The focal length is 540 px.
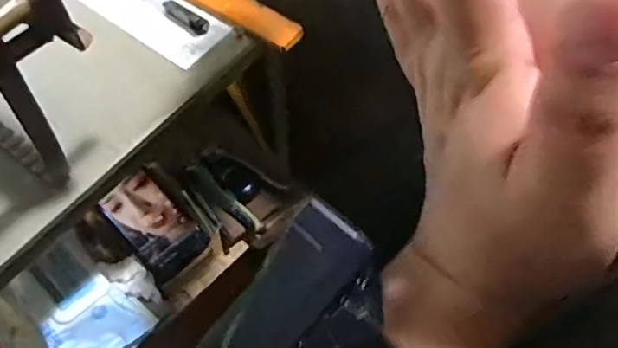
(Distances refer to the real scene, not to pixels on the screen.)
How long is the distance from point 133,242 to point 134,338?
10.4cm

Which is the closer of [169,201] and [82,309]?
[82,309]

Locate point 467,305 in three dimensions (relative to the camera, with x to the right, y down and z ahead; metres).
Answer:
(0.054, 0.045, 0.186)

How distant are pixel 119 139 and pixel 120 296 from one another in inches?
8.08

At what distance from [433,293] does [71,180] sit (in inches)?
13.58

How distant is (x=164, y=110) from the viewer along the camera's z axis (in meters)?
0.482

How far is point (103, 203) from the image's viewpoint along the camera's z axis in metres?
0.611

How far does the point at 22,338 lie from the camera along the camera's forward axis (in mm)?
601

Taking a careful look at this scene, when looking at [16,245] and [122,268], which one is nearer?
[16,245]

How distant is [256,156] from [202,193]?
0.127 meters

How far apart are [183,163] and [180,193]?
6.3cm

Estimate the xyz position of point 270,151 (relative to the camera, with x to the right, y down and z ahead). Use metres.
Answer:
(-0.055, -0.031, 0.771)

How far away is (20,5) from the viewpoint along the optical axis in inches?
11.81

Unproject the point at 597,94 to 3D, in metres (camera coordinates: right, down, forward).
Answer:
(0.067, -0.018, 0.125)

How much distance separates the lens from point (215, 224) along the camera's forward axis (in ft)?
2.146

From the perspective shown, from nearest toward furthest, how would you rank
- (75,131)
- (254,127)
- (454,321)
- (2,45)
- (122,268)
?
(454,321), (2,45), (75,131), (122,268), (254,127)

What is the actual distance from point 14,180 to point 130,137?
0.098 m

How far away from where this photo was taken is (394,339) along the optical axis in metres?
0.191

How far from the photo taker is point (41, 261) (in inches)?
21.89

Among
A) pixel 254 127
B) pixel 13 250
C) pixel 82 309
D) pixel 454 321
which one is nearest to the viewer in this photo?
pixel 454 321

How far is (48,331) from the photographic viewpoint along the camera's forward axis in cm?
53.7

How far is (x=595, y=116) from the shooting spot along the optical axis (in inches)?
5.02

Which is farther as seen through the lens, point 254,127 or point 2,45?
point 254,127
